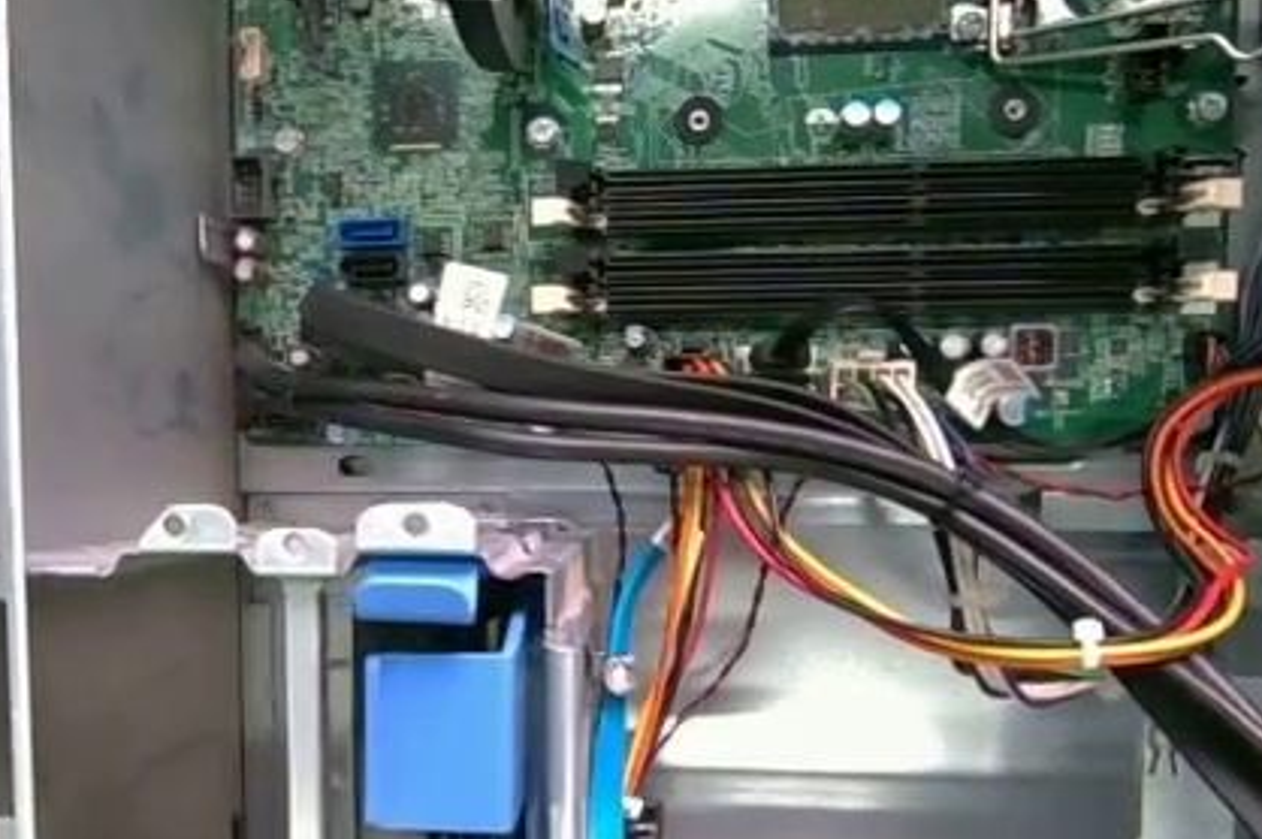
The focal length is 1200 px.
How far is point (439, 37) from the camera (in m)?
0.303
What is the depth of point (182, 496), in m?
0.293
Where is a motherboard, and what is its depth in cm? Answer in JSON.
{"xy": [593, 95], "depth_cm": 29.9}
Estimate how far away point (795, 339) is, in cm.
27.1
